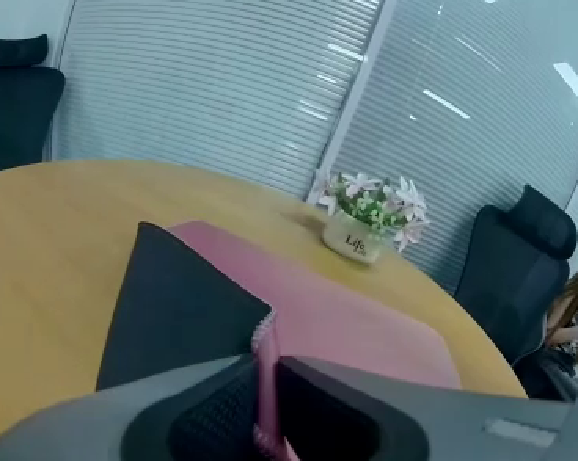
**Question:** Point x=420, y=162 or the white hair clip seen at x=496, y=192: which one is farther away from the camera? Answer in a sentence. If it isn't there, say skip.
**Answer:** skip

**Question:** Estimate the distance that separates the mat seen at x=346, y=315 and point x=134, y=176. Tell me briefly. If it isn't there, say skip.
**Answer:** Straight line: 50.3 cm.

